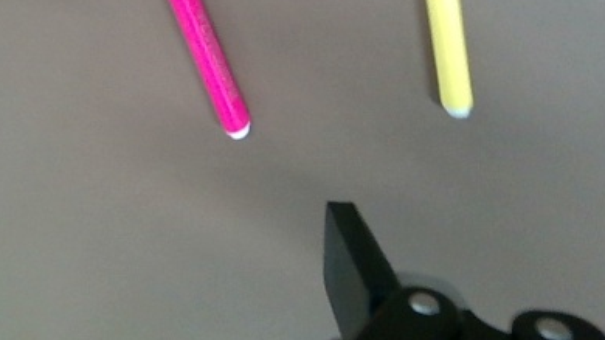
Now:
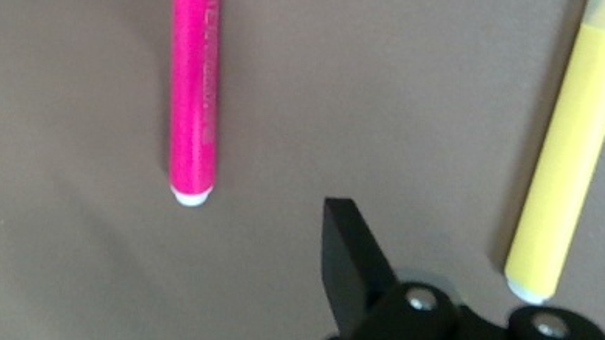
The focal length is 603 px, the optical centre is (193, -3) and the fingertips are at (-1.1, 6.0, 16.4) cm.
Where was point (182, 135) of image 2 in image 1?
[219, 101]
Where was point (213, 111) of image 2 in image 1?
[231, 80]
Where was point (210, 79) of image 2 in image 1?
[221, 63]
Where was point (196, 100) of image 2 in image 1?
[217, 78]
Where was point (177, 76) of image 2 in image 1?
[202, 69]
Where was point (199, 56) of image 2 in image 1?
[209, 53]
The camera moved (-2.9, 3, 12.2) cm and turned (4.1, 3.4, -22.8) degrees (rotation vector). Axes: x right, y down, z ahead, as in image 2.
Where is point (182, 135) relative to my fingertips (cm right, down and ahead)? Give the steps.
Match in image 1: (219, 101)
Lens distortion: small
Corrected for the turn = (219, 101) rotated by (-4.1, -3.4, 22.8) degrees = (133, 140)
Disparity in x = 133 − 182 = -49 px
Pixels from centre = 133 − 193 = -60 px
Depth = (focal length × move right − pixels from centre × move ahead) ÷ disparity = (603 × (-2.9) − (-60) × 12.2) ÷ (-49) = (-1748.7 − (-732)) ÷ (-49) = -1016.7 ÷ (-49) = 20.7 cm
Right of the camera = (x − centre x) × depth ÷ focal length = (182 − 193) × 20.7 ÷ 603 = -0.4 cm
Down from the camera = (y − centre y) × depth ÷ focal length = (135 − (-3)) × 20.7 ÷ 603 = 4.7 cm
Offset = (right, down, depth) − fingertips = (-0.4, 4.7, 20.7) − (-1.1, 6.0, 16.4) = (0.7, -1.3, 4.3) cm
Would the fingertips close on that exact spot? no
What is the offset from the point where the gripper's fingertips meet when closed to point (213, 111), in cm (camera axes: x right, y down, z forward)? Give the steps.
Match in image 1: (231, 80)
Lens distortion: small
Corrected for the turn = (231, 80) rotated by (-4.1, -3.4, 22.8) degrees = (152, 125)
Disparity in x = 152 − 213 = -61 px
Pixels from centre = 152 − 193 = -41 px
Depth = (focal length × move right − pixels from centre × move ahead) ÷ disparity = (603 × (-2.9) − (-41) × 12.2) ÷ (-61) = (-1748.7 − (-500.2)) ÷ (-61) = -1248.5 ÷ (-61) = 20.5 cm
Right of the camera = (x − centre x) × depth ÷ focal length = (213 − 193) × 20.5 ÷ 603 = 0.7 cm
Down from the camera = (y − centre y) × depth ÷ focal length = (111 − (-3)) × 20.5 ÷ 603 = 3.9 cm
Offset = (right, down, depth) − fingertips = (0.7, 3.9, 20.5) − (-1.1, 6.0, 16.4) = (1.8, -2.1, 4.1) cm
Would the fingertips close on that exact spot? no
